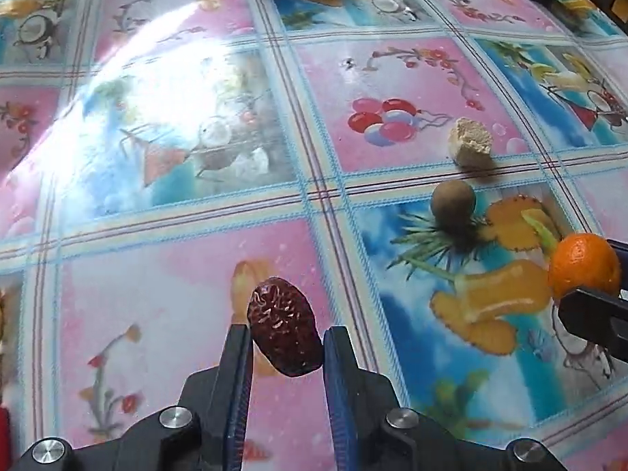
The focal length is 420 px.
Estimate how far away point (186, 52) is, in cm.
27.6
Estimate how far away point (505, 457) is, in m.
0.066
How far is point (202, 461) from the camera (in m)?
0.071
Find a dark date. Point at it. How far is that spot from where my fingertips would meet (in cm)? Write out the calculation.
Where the fingertips would meet: pixel (284, 350), depth: about 13.1 cm
Dark date: pixel (281, 317), depth: about 12.1 cm
Ahead = object depth - fingertip depth = 12.1 - 13.1 = -1.0 cm
Right of the fingertips: about -0.1 cm
Down from the fingertips: about -1.2 cm
Distance = sqrt(ahead^2 + right^2 + down^2) = sqrt((-1.0)^2 + (-0.1)^2 + (-1.2)^2) = 1.6 cm
